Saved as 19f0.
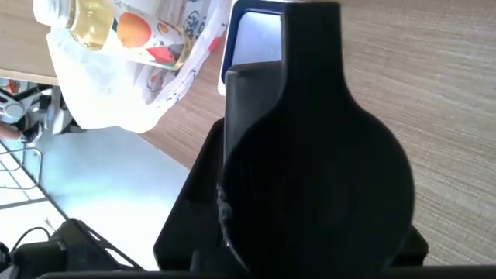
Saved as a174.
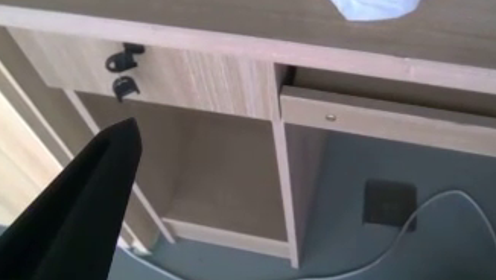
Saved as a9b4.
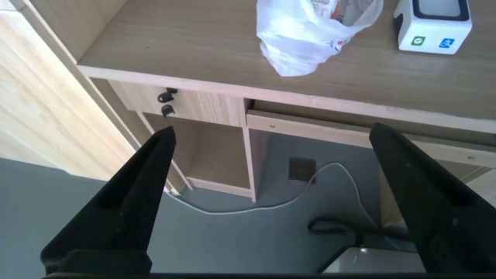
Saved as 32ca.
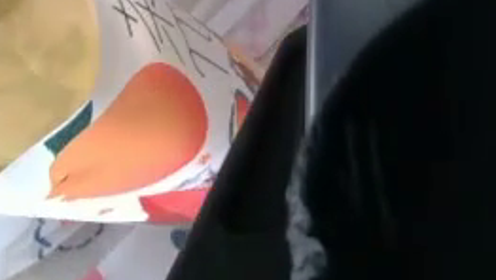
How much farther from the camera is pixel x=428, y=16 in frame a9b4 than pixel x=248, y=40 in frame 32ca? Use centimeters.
17
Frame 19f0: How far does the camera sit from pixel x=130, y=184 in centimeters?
174
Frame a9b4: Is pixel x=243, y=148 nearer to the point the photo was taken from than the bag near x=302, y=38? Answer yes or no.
no
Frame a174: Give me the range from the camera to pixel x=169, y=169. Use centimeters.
102
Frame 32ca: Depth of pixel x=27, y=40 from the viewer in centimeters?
12
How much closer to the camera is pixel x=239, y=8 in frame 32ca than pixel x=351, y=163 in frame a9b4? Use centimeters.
88
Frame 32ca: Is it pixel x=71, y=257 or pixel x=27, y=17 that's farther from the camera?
pixel x=71, y=257
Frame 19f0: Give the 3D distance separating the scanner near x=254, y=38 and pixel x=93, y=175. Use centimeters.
220
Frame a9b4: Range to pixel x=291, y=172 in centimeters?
113
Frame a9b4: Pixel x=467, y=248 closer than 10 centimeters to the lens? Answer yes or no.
yes
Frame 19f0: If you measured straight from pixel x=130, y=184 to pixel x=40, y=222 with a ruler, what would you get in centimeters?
121
